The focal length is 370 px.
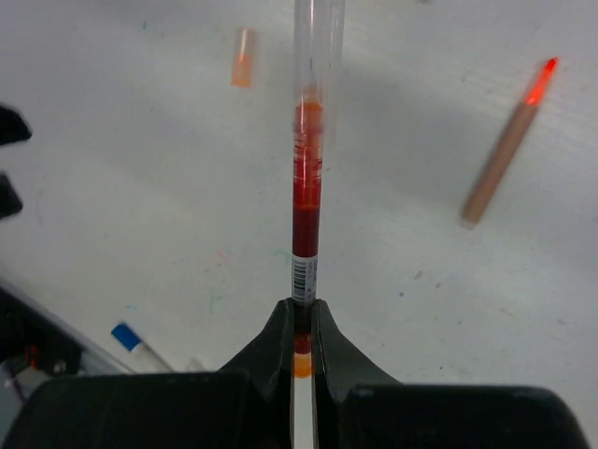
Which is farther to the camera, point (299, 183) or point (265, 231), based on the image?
point (265, 231)

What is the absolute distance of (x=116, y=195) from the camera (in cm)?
35.0

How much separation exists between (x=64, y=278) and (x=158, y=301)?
13.4 centimetres

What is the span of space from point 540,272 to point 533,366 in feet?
0.23

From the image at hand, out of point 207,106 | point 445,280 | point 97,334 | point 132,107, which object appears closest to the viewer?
point 445,280

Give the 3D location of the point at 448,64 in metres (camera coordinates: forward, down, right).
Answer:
(0.221, -0.101, 0.087)

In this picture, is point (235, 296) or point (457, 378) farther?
point (235, 296)

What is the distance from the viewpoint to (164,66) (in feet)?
0.96

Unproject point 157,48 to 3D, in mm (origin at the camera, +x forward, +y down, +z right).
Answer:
(289, -145, -118)

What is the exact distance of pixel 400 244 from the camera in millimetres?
265

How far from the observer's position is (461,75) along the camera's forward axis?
0.22m

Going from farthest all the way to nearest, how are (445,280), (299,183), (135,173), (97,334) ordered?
(97,334), (135,173), (445,280), (299,183)

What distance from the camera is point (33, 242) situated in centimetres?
41.7

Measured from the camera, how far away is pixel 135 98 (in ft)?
1.02

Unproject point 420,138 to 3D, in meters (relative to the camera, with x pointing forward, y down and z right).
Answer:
(0.239, -0.060, 0.075)

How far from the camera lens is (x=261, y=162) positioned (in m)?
0.28

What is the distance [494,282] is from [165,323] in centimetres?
30.7

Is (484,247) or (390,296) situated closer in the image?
(484,247)

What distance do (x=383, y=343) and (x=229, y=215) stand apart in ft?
0.54

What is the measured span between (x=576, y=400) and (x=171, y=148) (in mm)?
361

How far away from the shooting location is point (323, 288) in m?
0.30

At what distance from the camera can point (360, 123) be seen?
0.821 feet
